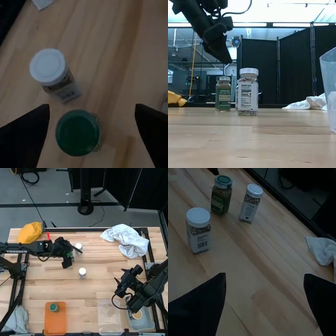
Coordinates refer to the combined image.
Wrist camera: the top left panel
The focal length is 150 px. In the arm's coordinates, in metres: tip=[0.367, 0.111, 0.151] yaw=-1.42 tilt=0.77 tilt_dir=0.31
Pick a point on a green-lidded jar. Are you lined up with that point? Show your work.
Green-lidded jar: at (78, 131)
Going straight down, the gripper lands at: (97, 122)
Gap right in the picture ~ -0.018 m
Gap up in the picture ~ -0.008 m
Picture right, in the arm's axes = (cos(yaw), sin(yaw)) = (cos(-1.42), sin(-1.42)) = (0.150, -0.989)
Picture up, in the arm's axes = (-sin(yaw), cos(yaw)) = (0.989, 0.150)
Move = gap right * picture right + gap up * picture up = -0.018 * (0.150, -0.989) + (-0.008) * (0.989, 0.150) = (-0.011, 0.017) m
Goal = tip + move = (0.367, 0.111) + (-0.011, 0.017) = (0.356, 0.128) m
Length of the move = sqrt((-0.011)**2 + 0.017**2) = 0.02025 m
Lined up (within 0.02 m)? 0.02025 >= 0.02, so no
